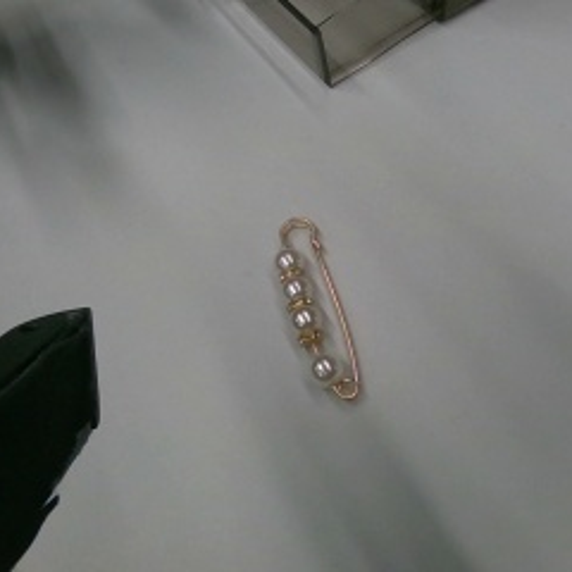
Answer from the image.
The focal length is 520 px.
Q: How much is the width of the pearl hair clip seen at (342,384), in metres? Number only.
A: 0.019
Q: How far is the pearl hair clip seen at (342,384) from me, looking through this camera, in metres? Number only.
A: 0.177
